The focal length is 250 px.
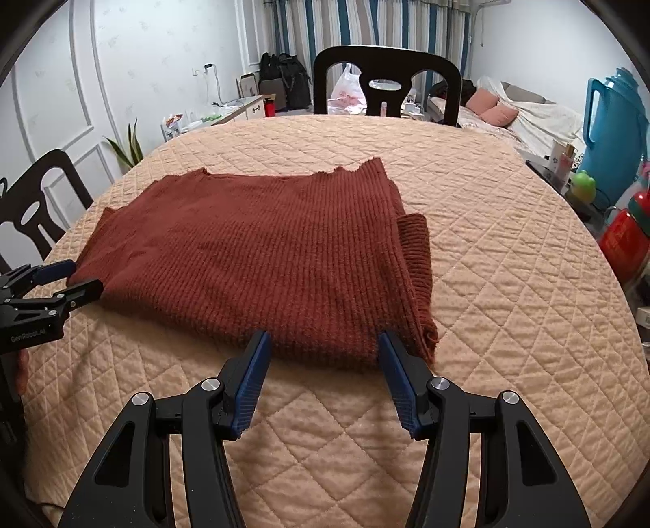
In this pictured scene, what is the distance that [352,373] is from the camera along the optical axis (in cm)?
13.0

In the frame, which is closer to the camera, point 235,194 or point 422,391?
point 422,391

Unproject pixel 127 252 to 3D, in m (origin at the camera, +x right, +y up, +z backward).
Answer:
(-0.184, 0.019, -0.183)

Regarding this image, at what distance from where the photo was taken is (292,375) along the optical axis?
0.430 feet

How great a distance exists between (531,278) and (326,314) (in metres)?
0.181

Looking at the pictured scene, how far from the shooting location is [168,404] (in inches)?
2.62

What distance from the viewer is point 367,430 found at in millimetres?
108

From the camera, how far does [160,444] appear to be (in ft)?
0.173

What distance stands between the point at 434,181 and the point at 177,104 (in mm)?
2235

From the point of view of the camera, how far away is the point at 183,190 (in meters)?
0.259

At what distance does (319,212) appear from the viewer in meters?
0.195

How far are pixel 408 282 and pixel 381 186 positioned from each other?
99mm

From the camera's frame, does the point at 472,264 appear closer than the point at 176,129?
Yes

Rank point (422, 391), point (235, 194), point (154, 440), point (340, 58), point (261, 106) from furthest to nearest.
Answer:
point (261, 106) → point (340, 58) → point (235, 194) → point (422, 391) → point (154, 440)

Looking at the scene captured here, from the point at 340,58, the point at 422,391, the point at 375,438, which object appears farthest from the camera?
the point at 340,58

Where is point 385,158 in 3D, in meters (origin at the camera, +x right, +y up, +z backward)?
(0.083, 0.151, -0.301)

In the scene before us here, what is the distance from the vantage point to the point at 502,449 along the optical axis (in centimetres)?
4.5

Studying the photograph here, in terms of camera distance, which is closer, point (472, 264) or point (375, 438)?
point (375, 438)

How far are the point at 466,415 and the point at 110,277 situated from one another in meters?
0.264

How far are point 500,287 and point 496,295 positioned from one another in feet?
0.033

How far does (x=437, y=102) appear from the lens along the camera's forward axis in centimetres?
223.1

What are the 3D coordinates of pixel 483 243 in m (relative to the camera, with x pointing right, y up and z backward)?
(0.144, 0.026, -0.191)

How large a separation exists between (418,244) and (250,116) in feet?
8.984
